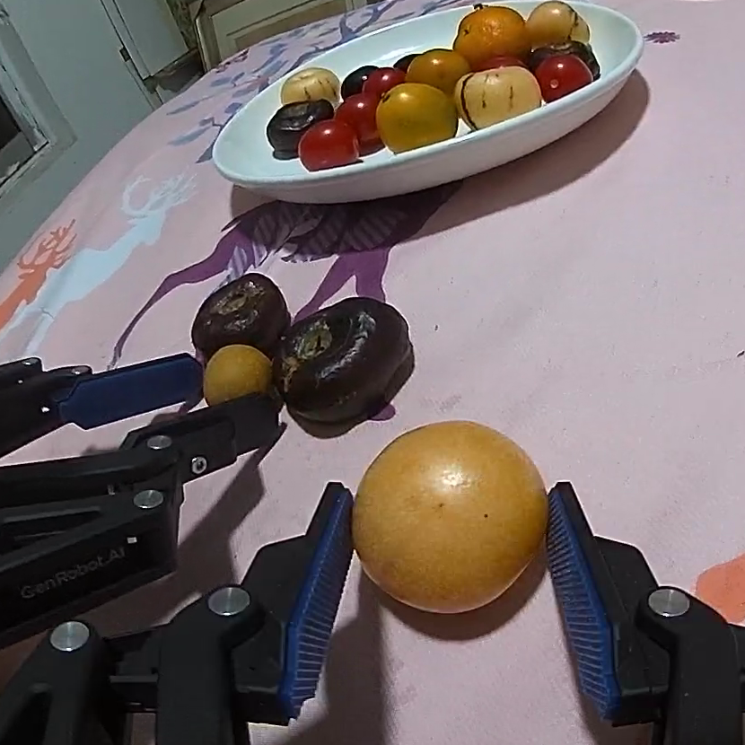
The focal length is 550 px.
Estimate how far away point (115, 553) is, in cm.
9.4
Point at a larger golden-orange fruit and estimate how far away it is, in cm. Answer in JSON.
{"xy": [450, 515], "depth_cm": 10.6}
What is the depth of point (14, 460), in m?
0.215
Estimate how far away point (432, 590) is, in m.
0.107
